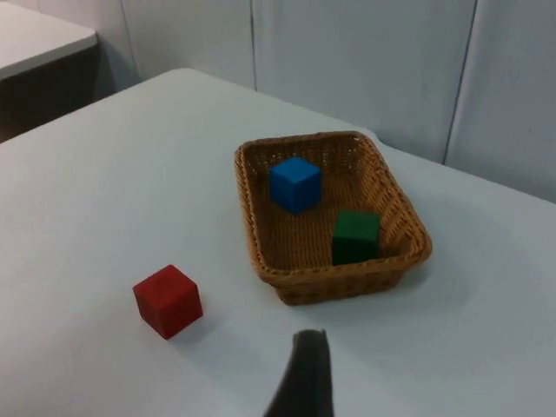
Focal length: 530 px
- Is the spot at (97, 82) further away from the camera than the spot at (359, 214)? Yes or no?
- Yes
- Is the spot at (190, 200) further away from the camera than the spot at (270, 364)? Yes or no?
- Yes
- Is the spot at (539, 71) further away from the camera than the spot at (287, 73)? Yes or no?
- No
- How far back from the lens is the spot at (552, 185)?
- Approx. 74.3 cm
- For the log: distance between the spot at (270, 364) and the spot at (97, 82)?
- Approx. 112.2 cm
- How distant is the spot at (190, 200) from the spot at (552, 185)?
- Approx. 50.7 cm
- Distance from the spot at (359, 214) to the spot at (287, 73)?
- Approx. 43.5 cm
